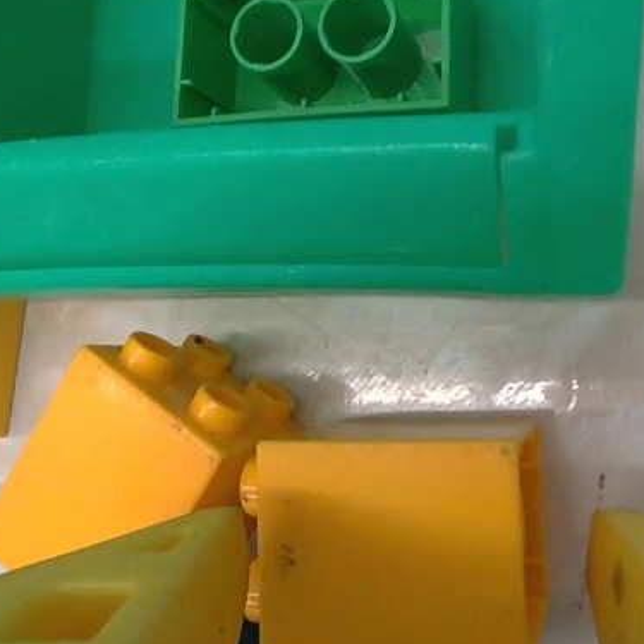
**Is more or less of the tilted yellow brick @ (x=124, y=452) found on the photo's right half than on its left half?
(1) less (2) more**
1

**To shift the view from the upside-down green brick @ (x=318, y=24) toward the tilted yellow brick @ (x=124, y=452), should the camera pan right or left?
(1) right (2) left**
2

